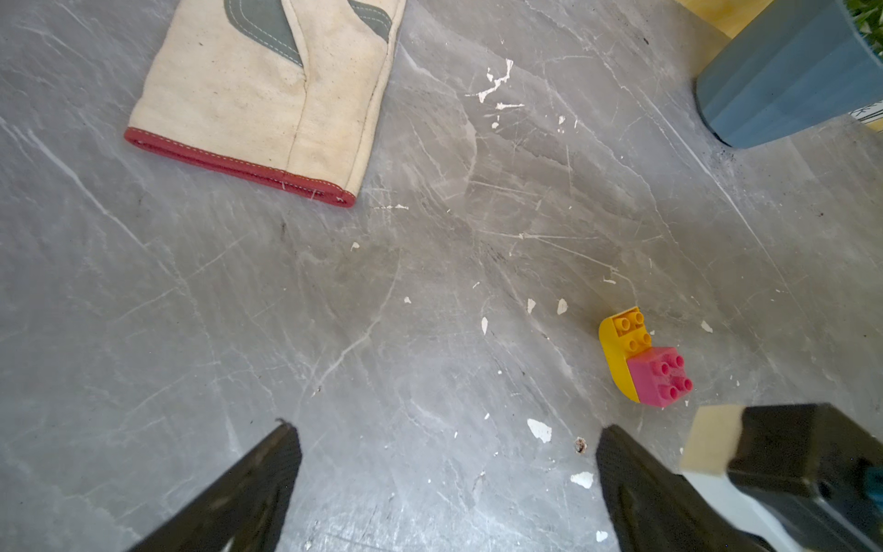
> If one sentence says the glove is not left of centre and another says the glove is not right of centre, which sentence is correct, the second or the first?
the second
> If an object sitting exactly at the photo's centre swapped places with the glove, which way would the glove move, left or right?
right
> Cropping in from just one edge, from which edge, bottom or top, would the pink brick at <663, 384> survive longer than the glove?
top
> Which side of the image, right or left, is nearer to the pink brick at <663, 384>?
right
> In the camera view, which side of the pink brick at <663, 384>, right or left, faces toward the gripper?
left
